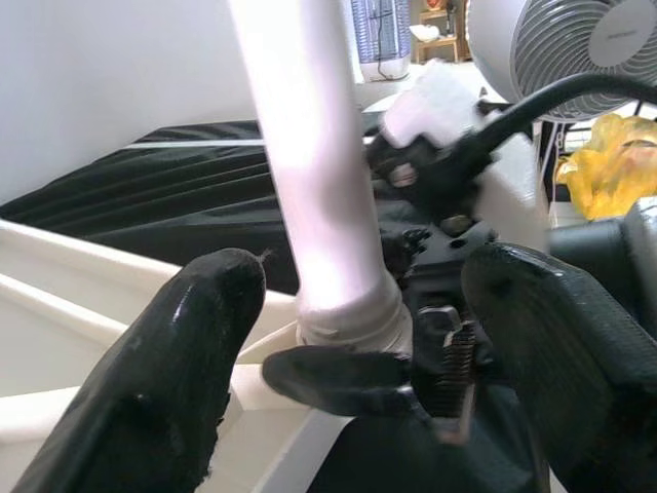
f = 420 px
Q: distance between the fan at pixel column 574, row 52 and point column 564, row 393? Answer in cm. Digits only.
51.2

Give the depth of point column 564, row 393 relative to the camera. Answer in cm. Digits only.
6.8

How far back from the lens is the fan at pixel column 574, row 52? Answer in cm. Digits only.
45.9

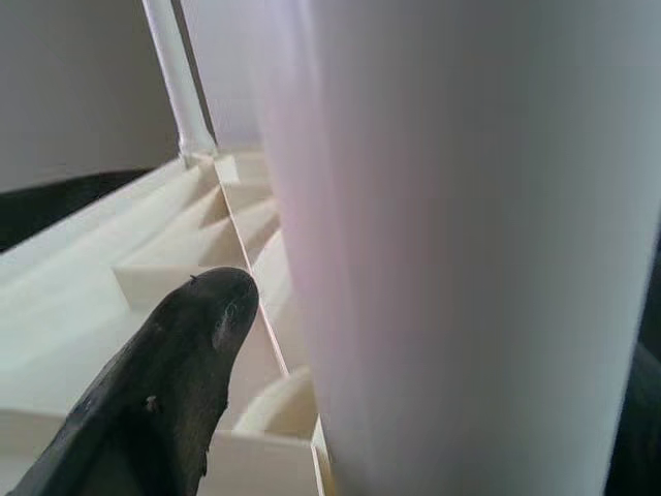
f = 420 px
Q: distance between point column 210, row 300 and the leg at pixel column 465, row 237? Answer in cm. Digits only.
4.8

Give the depth of the leg at pixel column 465, row 237 relative to the camera. Answer in cm. Digits only.
5.2

How far back from the lens is point column 154, row 340? Answer in cm. Digits only.
6.6

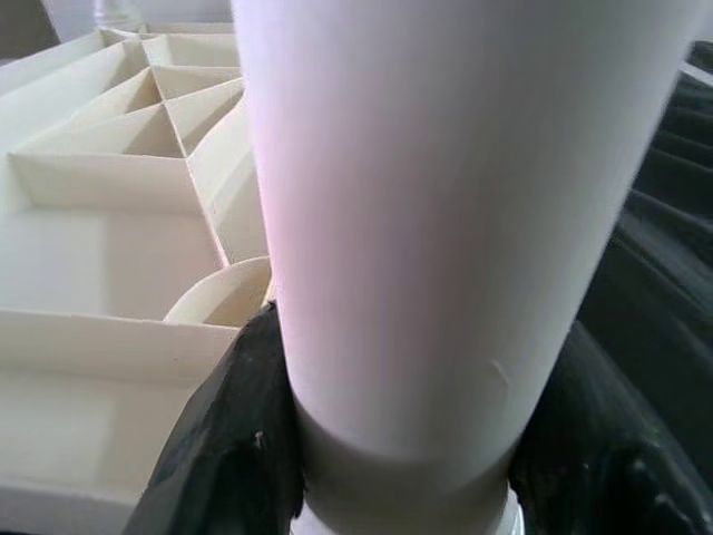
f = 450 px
Q: distance between point column 477, row 482 and the leg at pixel column 446, row 201? Answer in cm. Digits only.
4.1

Give the depth of the leg at pixel column 446, row 201 relative to the camera. Answer in cm. Digits only.
4.9

How far back from the lens is point column 477, row 482? Answer in cm. Digits only.
6.4

